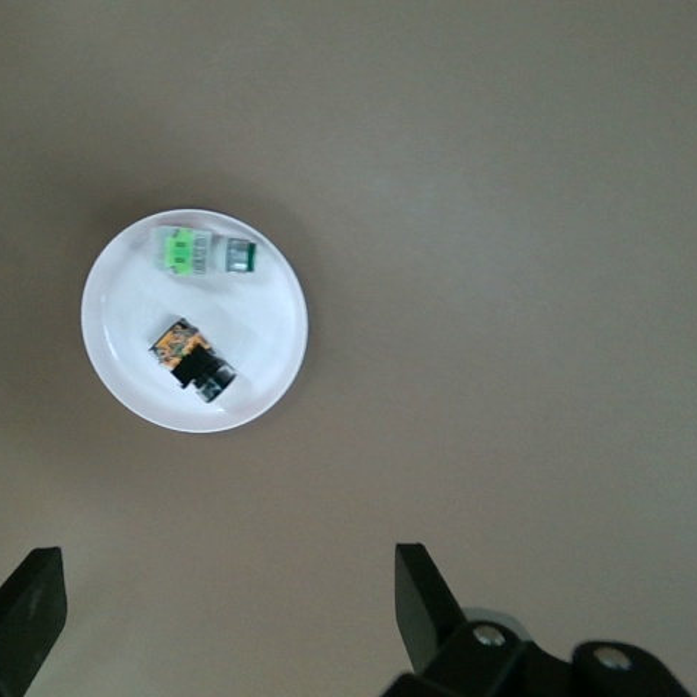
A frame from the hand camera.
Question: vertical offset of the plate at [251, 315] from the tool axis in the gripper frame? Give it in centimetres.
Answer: up by 5.3 cm

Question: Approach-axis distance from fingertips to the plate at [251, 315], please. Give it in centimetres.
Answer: roughly 30.4 cm

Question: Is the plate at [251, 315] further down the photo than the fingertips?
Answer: no

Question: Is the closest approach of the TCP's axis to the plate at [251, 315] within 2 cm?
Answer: no

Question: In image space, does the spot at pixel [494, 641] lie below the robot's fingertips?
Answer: yes

